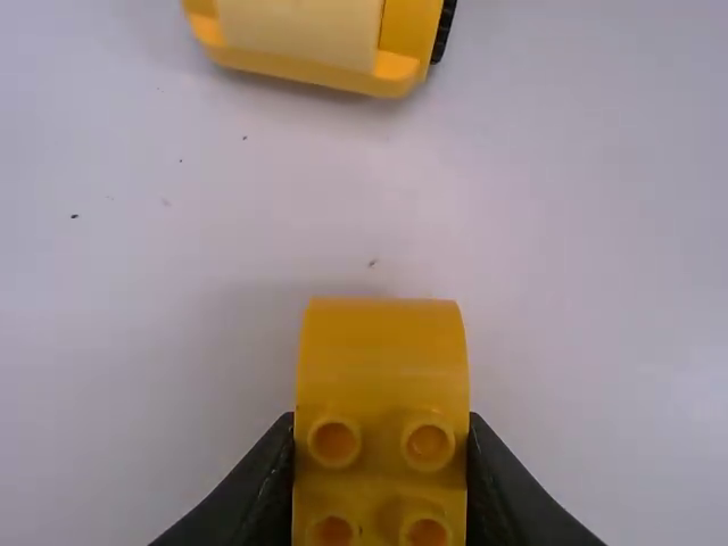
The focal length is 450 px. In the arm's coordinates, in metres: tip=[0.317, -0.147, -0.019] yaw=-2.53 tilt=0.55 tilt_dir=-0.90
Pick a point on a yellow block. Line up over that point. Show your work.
Yellow block: at (381, 366)
Spot straight below the gripper: (376, 438)
Error right in the image ~ 0.002 m
Error up in the image ~ 0.017 m
Image right, in the arm's axes = (cos(yaw), sin(yaw)) = (cos(-2.53), sin(-2.53)) = (-0.819, -0.574)
Image up, in the arm's axes = (-sin(yaw), cos(yaw)) = (0.574, -0.819)
Move = error right * image right + error up * image up = 0.002 * (-0.819, -0.574) + 0.017 * (0.574, -0.819) = (0.008, -0.015) m
Goal = tip + move = (0.317, -0.147) + (0.008, -0.015) = (0.325, -0.162) m
Distance to move = sqrt(0.008**2 + (-0.015)**2) = 0.017 m
Lined up already (within 0.02 m)? 0.017 < 0.02, so yes
